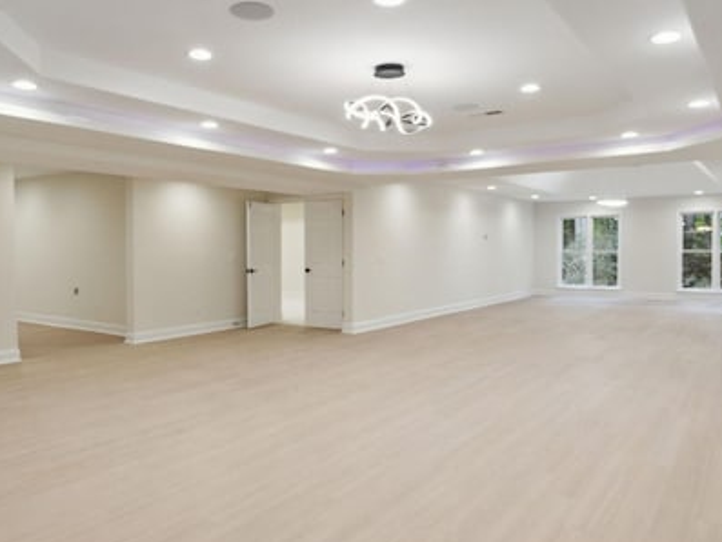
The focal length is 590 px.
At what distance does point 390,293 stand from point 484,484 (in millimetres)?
6642

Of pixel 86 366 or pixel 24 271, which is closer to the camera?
pixel 86 366

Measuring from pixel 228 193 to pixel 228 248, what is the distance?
2.93 feet

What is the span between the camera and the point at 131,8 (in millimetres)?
3357

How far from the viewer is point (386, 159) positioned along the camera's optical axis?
8176mm

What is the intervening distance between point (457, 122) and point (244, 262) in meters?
4.63

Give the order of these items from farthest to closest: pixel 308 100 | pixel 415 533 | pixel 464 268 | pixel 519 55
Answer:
pixel 464 268 > pixel 308 100 > pixel 519 55 > pixel 415 533

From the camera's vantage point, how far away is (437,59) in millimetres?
4383

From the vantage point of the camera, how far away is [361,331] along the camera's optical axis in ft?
30.1

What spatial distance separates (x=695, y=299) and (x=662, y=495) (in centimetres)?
1200

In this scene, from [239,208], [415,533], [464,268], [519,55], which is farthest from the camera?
[464,268]

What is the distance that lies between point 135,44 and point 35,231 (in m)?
6.99

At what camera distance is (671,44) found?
3.72 metres

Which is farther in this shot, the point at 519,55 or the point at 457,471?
the point at 519,55

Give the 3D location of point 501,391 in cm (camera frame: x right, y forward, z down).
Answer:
(127, 544, 110)

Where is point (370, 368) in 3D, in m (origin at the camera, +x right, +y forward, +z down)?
(0.09, 6.48, 1.06)

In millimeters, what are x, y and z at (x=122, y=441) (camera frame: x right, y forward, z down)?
(-1641, 4016, 1166)

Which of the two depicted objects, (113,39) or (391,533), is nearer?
(391,533)

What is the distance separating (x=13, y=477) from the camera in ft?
11.1

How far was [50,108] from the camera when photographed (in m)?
4.80

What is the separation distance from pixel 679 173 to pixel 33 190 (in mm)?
11585

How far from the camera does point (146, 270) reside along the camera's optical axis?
819cm

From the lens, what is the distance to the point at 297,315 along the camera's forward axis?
11.1 meters
